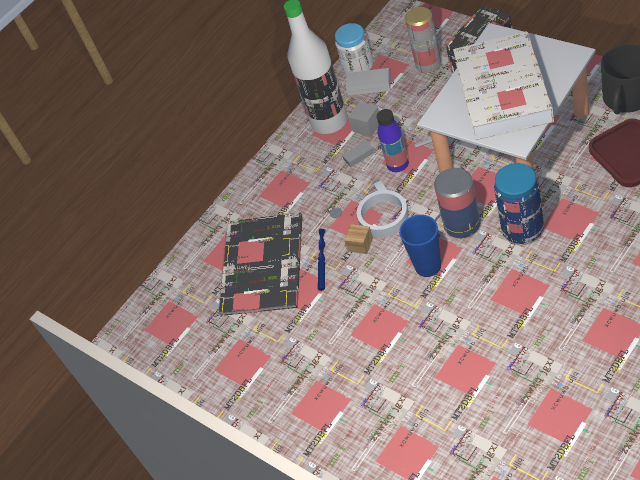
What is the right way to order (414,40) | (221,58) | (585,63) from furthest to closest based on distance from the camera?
(221,58) → (414,40) → (585,63)

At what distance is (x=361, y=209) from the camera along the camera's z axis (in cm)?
206.1

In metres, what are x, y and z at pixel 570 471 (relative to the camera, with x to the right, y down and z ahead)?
(0.374, 0.346, 1.689)

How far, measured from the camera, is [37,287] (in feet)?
10.457

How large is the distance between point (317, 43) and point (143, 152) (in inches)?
56.93

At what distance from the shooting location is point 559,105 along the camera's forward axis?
1940 mm

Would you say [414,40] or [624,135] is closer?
[624,135]

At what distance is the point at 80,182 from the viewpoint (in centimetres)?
340.4

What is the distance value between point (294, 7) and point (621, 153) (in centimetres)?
64.1

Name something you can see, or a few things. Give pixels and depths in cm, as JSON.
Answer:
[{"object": "cup", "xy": [422, 244], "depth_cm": 187.6}, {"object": "bottle", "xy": [314, 74], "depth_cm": 210.3}]

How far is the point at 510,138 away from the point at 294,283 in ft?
1.490

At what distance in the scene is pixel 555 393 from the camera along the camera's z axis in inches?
69.79

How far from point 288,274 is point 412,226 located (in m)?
0.249

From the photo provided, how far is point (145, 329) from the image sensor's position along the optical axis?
2036mm

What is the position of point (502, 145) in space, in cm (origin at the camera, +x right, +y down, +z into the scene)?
(30.9, -16.0, 191.4)

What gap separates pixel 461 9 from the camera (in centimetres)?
348.1

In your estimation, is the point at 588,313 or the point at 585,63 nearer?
the point at 588,313

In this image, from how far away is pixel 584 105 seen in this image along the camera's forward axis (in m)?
2.078
